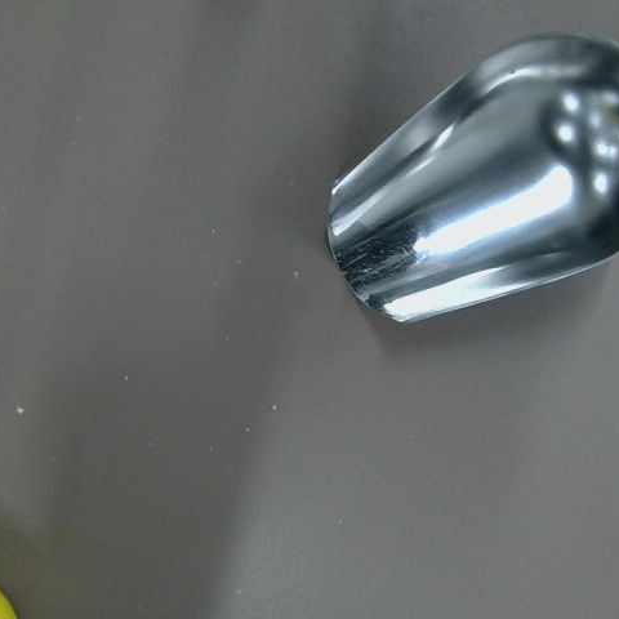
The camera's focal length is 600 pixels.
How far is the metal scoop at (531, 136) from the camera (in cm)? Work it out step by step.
Physical size ≈ 9.7 cm
Opposite edges: (503, 50), (576, 270)
Apparent size = √((576 − 503)² + (270 − 50)²) = 232 px
Distance from the camera = focal length × physical size / apparent size = 600 × 9.7 / 232 = 25.1 cm
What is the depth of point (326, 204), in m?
0.282
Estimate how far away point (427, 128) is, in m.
0.259
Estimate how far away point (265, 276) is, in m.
0.281
